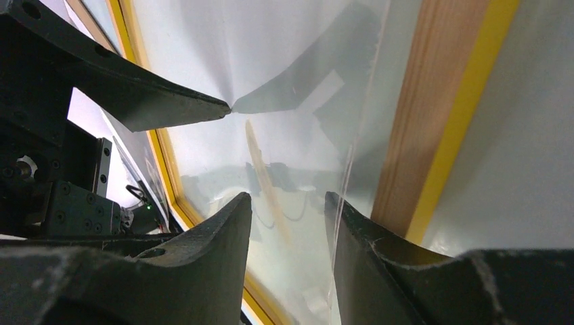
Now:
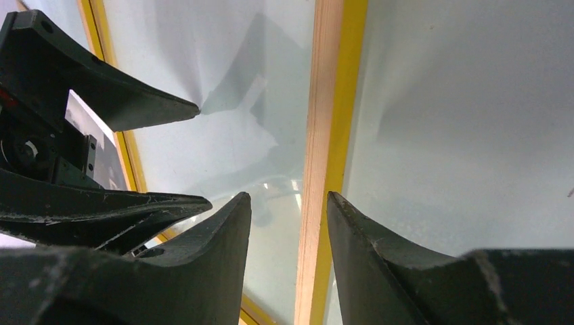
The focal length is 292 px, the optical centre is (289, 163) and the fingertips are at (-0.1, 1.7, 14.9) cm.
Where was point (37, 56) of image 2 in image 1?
[23, 50]
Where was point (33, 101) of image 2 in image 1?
[17, 113]
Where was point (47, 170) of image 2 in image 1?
[42, 197]
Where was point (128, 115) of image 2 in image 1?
[145, 114]
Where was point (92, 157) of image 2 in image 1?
[105, 166]
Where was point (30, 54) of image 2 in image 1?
[11, 48]
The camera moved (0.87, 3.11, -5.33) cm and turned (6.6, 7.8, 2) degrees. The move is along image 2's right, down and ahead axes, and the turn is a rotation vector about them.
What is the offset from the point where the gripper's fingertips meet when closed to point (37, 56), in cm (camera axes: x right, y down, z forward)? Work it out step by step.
Match in image 1: (23, 50)
Lens distortion: small
With the camera's turn undone = (23, 50) rotated by (-6.6, -7.8, -2) degrees = (-51, 84)
Shift in x = -51 − 37 = -88 px
Pixels from centre = -51 − 289 = -340 px
Depth = (focal length × move right − pixels from centre × move ahead) / shift = (292 × 0.87 − (-340) × (-5.33)) / (-88) = (254.04 − 1812.2) / (-88) = -1558.16 / (-88) = 17.7 cm
Right of the camera ≈ -15.5 cm
Down from the camera ≈ -6.6 cm
From the fingertips = (right, down, depth) − fingertips = (-15.5, -6.6, 17.7) − (-0.1, 1.7, 14.9) = (-15.4, -8.3, 2.8) cm
Between the fingers? no
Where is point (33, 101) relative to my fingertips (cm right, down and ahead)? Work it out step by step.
Match in image 1: (17, 113)
Lens distortion: small
With the camera's turn undone = (17, 113) rotated by (-6.6, -7.8, -2) degrees = (-66, 154)
Shift in x = -66 − 33 = -99 px
Pixels from centre = -66 − 289 = -355 px
Depth = (focal length × move right − pixels from centre × move ahead) / shift = (292 × 0.87 − (-355) × (-5.33)) / (-99) = (254.04 − 1892.15) / (-99) = -1638.11 / (-99) = 16.5 cm
Right of the camera ≈ -14.7 cm
Down from the camera ≈ -3.6 cm
From the fingertips = (right, down, depth) − fingertips = (-14.7, -3.6, 16.5) − (-0.1, 1.7, 14.9) = (-14.6, -5.3, 1.6) cm
Between the fingers? no
